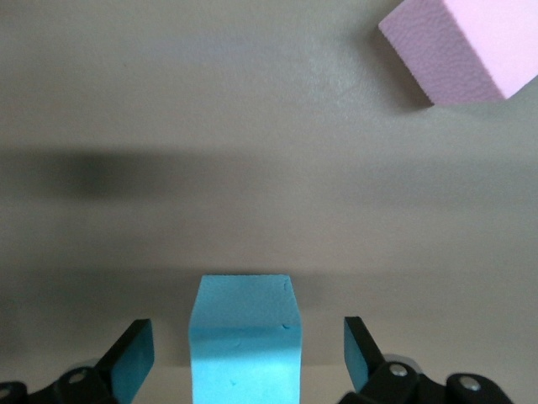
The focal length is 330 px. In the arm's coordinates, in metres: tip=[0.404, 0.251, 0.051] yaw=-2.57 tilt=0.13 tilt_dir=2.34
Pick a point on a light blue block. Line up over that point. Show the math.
Light blue block: at (245, 332)
Spot straight below the gripper: (249, 321)
Gap right in the image: about -0.001 m
Gap up in the image: about 0.000 m
Image right, in the arm's axes = (cos(yaw), sin(yaw)) = (cos(-2.57), sin(-2.57)) = (-0.841, -0.541)
Image up, in the arm's axes = (-sin(yaw), cos(yaw)) = (0.541, -0.841)
Move = gap right * image right + gap up * image up = -0.001 * (-0.841, -0.541) + 0.000 * (0.541, -0.841) = (0.001, 0.001) m
Goal = tip + move = (0.404, 0.251) + (0.001, 0.001) = (0.405, 0.252) m
Distance to move = sqrt(0.001^2 + 0.001^2) = 0.001 m
Lined up before the move (within 0.02 m)? 0.001 < 0.02, so yes
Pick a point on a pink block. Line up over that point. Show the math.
Pink block: at (469, 50)
Spot straight below the gripper: (249, 321)
Gap right in the image: about 0.094 m
Gap up in the image: about 0.124 m
Image right, in the arm's axes = (cos(yaw), sin(yaw)) = (cos(-2.57), sin(-2.57)) = (-0.841, -0.541)
Image up, in the arm's axes = (-sin(yaw), cos(yaw)) = (0.541, -0.841)
Move = gap right * image right + gap up * image up = 0.094 * (-0.841, -0.541) + 0.124 * (0.541, -0.841) = (-0.012, -0.155) m
Goal = tip + move = (0.404, 0.251) + (-0.012, -0.155) = (0.392, 0.096) m
Distance to move = sqrt((-0.012)^2 + (-0.155)^2) = 0.155 m
Lined up before the move (within 0.02 m)? 0.155 >= 0.02, so no
